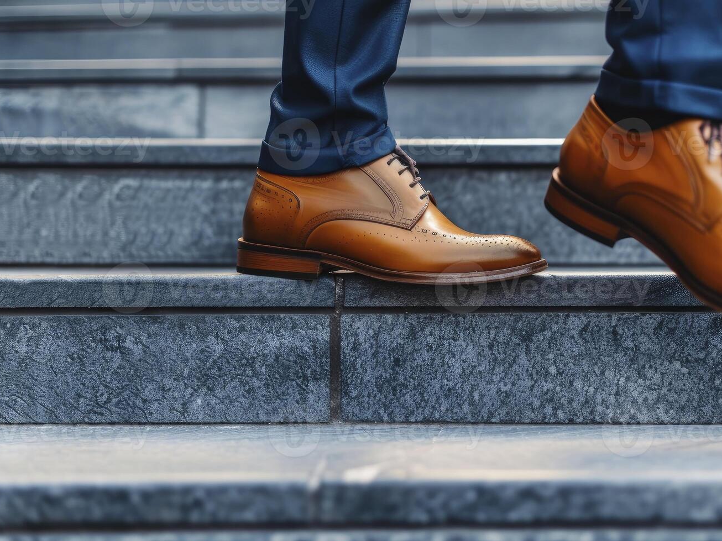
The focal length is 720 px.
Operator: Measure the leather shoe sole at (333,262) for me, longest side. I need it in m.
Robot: It measures roughly 0.271 meters.
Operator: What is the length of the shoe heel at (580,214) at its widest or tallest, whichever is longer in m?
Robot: 0.080 meters, roughly.
